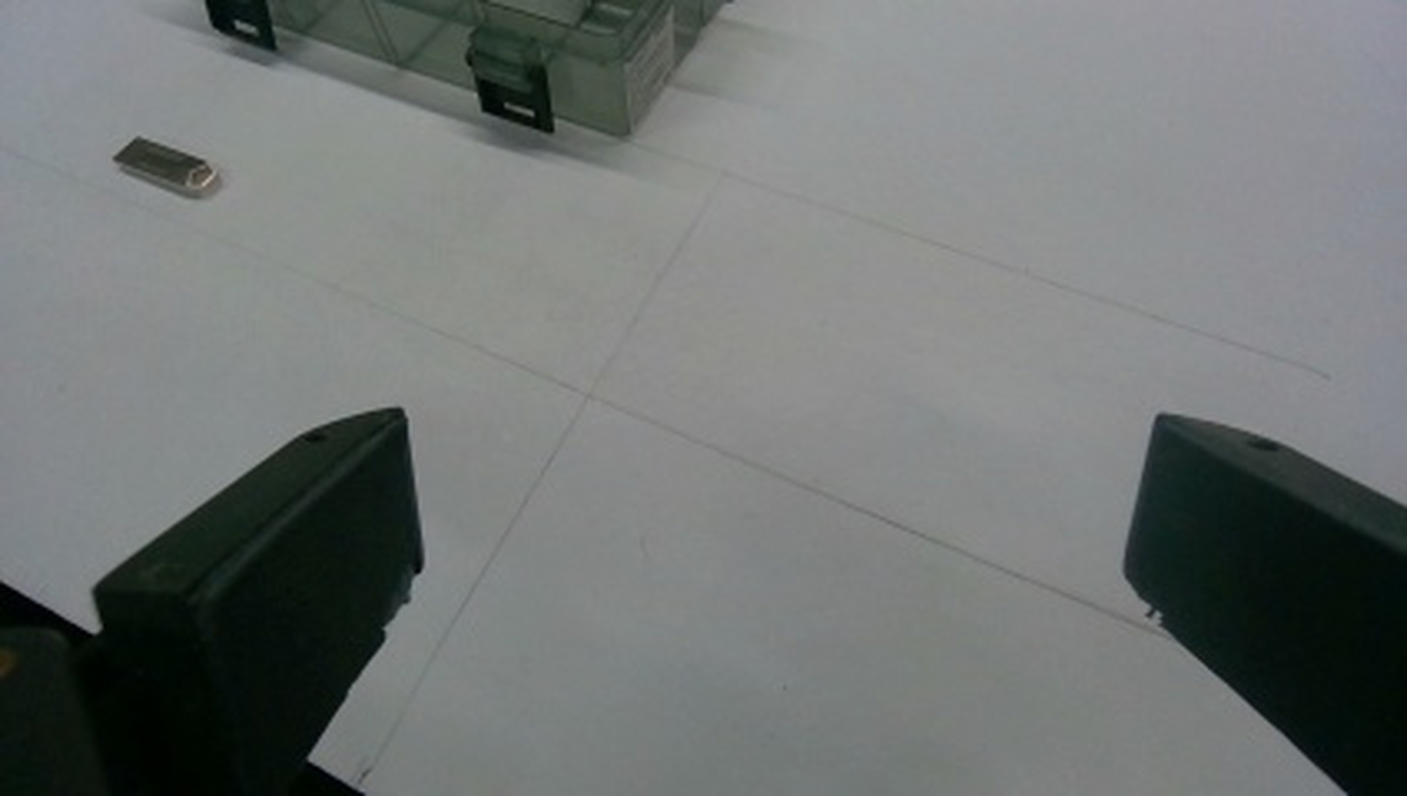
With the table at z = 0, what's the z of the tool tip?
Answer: The drop is 0.080 m.
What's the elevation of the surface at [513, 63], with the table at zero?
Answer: Its height is 0.031 m.
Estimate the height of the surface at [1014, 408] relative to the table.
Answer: It's 0.000 m up.
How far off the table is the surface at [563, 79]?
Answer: It's 0.025 m up.
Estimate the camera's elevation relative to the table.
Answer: It's 0.183 m up.
